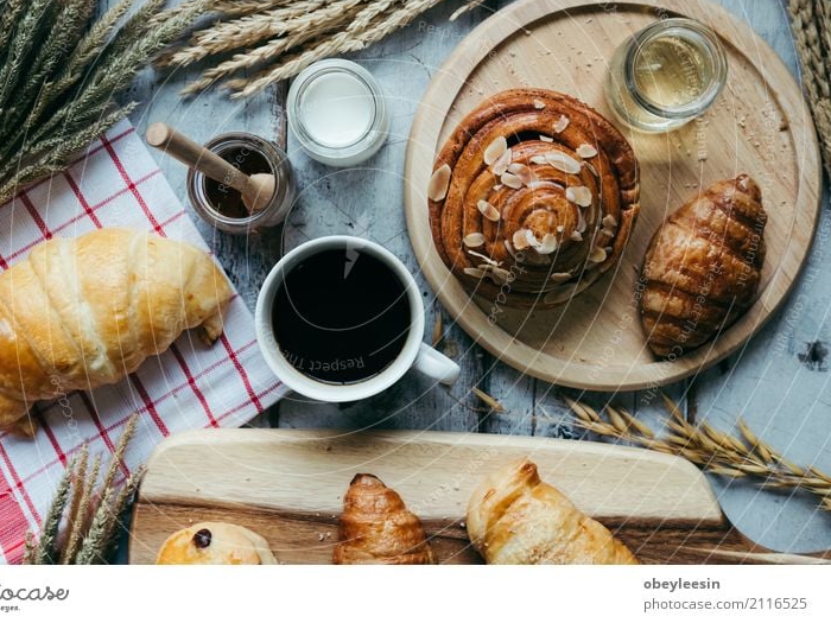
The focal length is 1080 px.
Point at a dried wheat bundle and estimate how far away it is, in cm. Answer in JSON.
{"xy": [86, 510], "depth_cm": 61.7}
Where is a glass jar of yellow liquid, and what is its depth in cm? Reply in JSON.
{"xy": [666, 75], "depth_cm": 60.1}
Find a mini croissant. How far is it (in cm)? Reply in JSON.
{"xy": [704, 267], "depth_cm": 58.6}
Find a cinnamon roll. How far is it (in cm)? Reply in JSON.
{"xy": [533, 198], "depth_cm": 56.3}
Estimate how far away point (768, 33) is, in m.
0.624
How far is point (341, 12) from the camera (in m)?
0.616
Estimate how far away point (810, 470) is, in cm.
62.3
